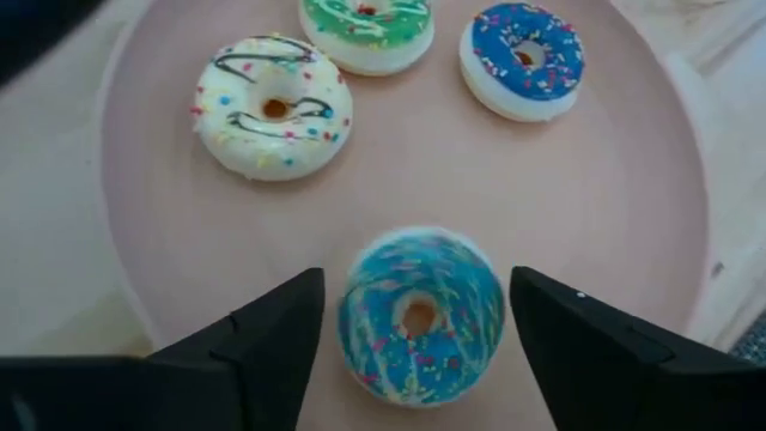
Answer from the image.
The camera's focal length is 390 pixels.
> Turn this photo 90° to the right: does the blue-iced donut at x=418, y=317 end up above or below the cream donut at x=274, y=107?
below
> If the cream donut at x=274, y=107 stays put and the blue-iced donut at x=418, y=317 is nudged so they touch, which way is the blue-iced donut at x=418, y=317 nudged, right or left, as the camera sees it?
left
> Scanning the photo bottom row first and moving up, which gets encountered earlier, the cream donut at x=274, y=107 or the blue-iced donut at x=418, y=317?
the blue-iced donut
